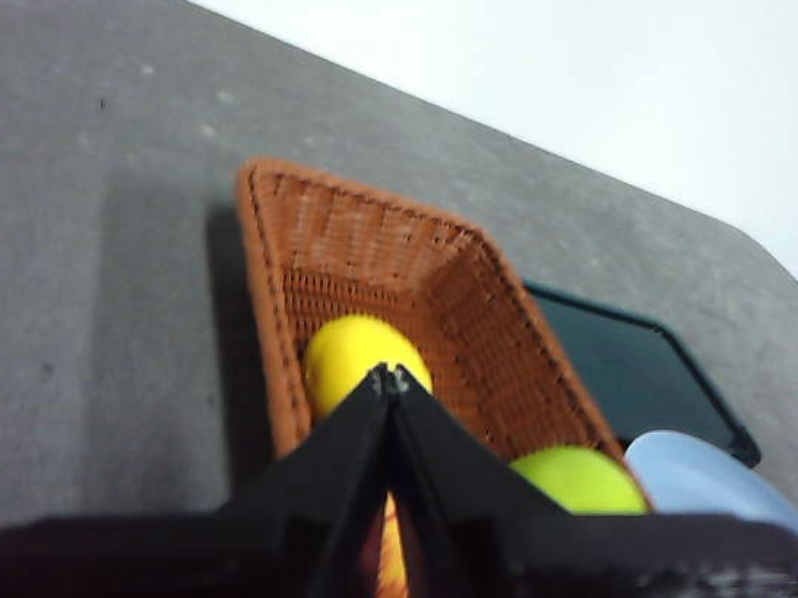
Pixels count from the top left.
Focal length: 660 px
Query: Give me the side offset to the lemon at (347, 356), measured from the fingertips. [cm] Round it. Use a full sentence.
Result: The lateral move that lines the hand up with the lemon at (347, 356) is 2 cm to the left.
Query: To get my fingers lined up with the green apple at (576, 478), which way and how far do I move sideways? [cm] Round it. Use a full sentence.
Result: The arm's lateral step to align the jaws with the green apple at (576, 478) is 8 cm to the right.
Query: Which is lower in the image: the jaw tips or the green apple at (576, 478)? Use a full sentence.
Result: In the image, the green apple at (576, 478) appears lower than the jaw tips.
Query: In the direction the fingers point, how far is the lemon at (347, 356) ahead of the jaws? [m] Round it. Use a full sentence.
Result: Projected onto the approach axis, the distance from the fingertips to the lemon at (347, 356) comes to 0.16 m.
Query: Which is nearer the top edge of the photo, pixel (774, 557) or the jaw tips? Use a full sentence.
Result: The jaw tips are closer to the top edge than pixel (774, 557).
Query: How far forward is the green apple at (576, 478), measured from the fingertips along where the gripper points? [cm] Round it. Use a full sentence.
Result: Moving straight along its axis, the tool tip reaches the level of the green apple at (576, 478) after 12 cm.
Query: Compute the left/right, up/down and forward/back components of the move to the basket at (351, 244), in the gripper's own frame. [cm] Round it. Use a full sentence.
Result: Measured from the fingertips in the gripper frame, the basket at (351, 244) lies 3 cm to the left, 8 cm down and 30 cm forward.
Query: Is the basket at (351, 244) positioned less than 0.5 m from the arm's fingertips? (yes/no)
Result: yes
